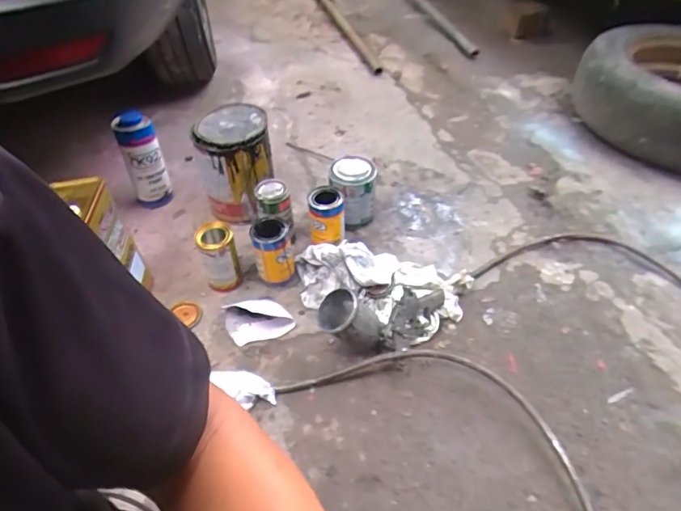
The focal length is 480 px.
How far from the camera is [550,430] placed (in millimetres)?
739

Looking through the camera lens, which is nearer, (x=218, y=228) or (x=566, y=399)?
(x=566, y=399)

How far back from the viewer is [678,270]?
0.99 metres

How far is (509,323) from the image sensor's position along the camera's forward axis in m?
0.89

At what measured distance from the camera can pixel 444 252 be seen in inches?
39.37

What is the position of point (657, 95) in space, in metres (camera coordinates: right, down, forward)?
(0.749, -0.377, 1.128)

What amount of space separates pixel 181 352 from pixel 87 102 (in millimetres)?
1132

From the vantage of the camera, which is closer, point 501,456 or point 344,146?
point 501,456

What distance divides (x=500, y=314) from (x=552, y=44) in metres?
1.30

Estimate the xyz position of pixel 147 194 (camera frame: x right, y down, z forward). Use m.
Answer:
(-0.441, -0.139, 1.092)

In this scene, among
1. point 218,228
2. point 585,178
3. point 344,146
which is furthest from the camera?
point 344,146

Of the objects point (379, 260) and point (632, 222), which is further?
point (632, 222)

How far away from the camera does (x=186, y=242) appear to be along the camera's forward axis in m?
1.07

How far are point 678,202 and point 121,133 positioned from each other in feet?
4.14

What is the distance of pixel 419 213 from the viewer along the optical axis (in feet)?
3.59

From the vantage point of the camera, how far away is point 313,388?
2.660 ft

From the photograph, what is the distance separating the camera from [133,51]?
919 millimetres

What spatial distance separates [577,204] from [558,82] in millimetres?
615

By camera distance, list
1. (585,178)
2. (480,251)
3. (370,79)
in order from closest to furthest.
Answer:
(480,251)
(585,178)
(370,79)

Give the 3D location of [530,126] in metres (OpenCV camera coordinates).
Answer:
(0.531, -0.360, 1.334)

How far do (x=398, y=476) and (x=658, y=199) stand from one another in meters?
0.91

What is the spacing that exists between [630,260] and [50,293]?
1068 millimetres

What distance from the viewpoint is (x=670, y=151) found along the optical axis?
1186mm
